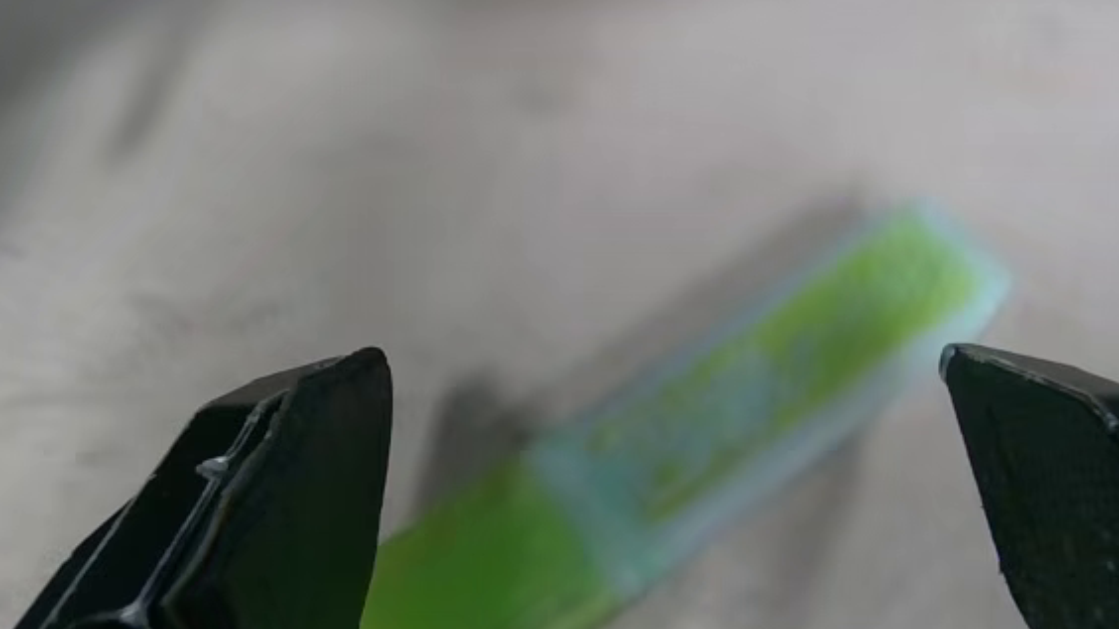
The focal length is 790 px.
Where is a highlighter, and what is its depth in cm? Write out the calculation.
Position in the image: (671, 473)
Endpoints: (610, 401), (706, 530)
Size in the image = sqrt((706 - 610)^2 + (530 - 401)^2) = 161 px
Actual size: about 2.2 cm
Depth = focal length * actual size / size in the image = 790 * 2.2 / 161 = 10.8 cm
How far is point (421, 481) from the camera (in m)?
0.117
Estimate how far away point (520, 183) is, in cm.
14.3
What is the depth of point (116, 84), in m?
0.158
